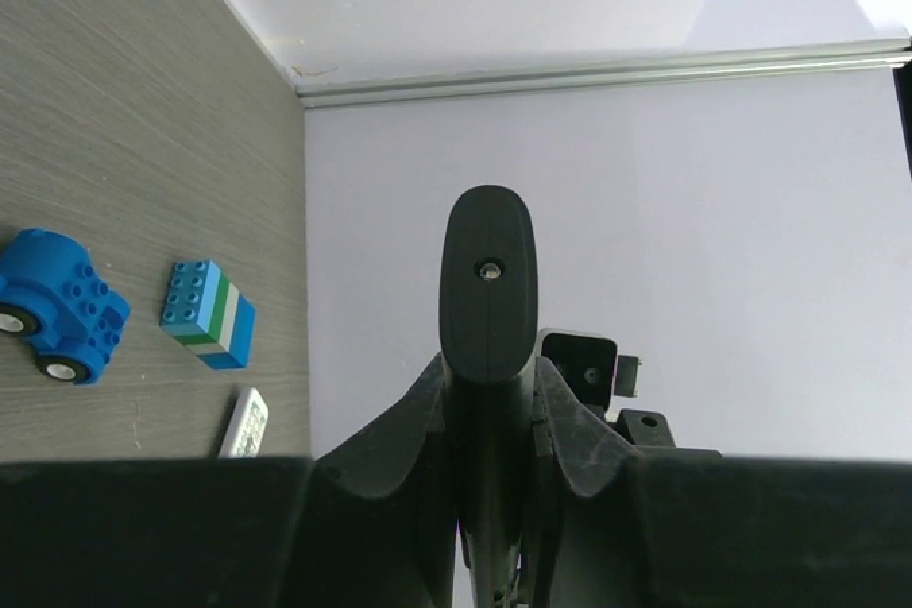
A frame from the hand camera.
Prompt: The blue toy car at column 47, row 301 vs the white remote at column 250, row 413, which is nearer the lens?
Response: the blue toy car

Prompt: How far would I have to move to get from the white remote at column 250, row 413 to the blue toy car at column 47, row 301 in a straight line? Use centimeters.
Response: 28.6 centimeters

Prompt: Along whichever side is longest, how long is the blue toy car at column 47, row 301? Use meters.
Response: 0.090 meters

